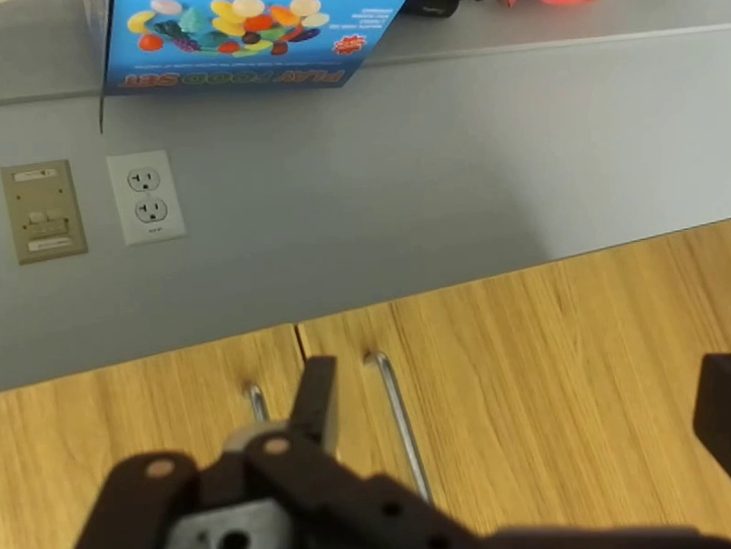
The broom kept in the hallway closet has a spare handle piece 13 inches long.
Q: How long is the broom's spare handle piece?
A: The spare handle piece is 13 inches long.
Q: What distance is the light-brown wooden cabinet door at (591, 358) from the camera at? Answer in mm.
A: 463 millimetres
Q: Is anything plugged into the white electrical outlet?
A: No, both of its sockets are empty.
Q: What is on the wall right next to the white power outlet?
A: A beige wall plate
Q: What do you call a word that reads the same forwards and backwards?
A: A palindrome
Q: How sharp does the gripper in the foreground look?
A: Dark and rather blurry
